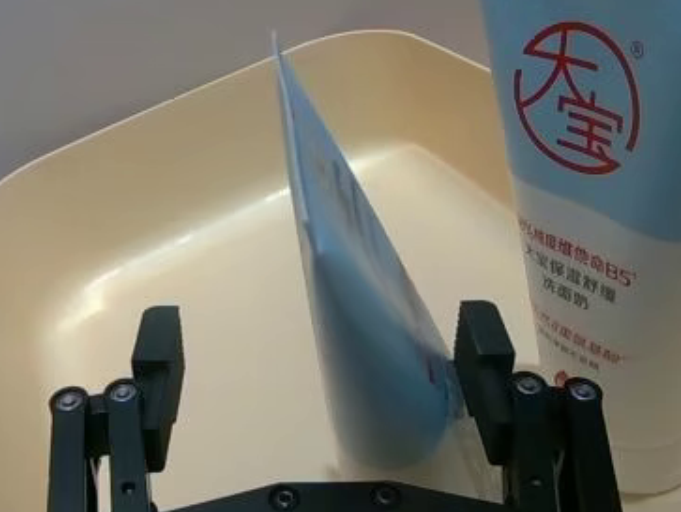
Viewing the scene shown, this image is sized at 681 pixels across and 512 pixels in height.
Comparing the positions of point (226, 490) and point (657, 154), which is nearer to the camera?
point (657, 154)

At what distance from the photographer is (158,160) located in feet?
1.292

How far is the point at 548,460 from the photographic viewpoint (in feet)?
0.486

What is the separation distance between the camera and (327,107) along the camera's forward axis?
16.30 inches

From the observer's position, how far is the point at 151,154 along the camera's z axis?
0.390 meters

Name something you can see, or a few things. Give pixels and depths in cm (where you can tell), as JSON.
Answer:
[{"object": "edge-on tube", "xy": [342, 284]}, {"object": "printed tube", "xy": [623, 210], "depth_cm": 18.1}]

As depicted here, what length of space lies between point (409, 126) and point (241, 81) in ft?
0.319

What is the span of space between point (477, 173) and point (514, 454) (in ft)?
0.778

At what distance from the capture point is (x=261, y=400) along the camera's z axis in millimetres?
321

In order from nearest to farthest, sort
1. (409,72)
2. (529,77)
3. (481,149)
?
1. (529,77)
2. (481,149)
3. (409,72)

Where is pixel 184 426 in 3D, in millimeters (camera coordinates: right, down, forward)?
(-67, 72, 318)

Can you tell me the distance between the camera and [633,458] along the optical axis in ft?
0.770

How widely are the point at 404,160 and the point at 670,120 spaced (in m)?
0.262

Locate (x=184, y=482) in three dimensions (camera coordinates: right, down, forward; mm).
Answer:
(-62, 89, 295)

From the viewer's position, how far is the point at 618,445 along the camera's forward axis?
0.764 feet

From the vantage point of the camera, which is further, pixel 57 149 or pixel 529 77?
pixel 57 149

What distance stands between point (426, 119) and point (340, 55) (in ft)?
0.196

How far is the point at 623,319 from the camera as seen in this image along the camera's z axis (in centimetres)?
19.8
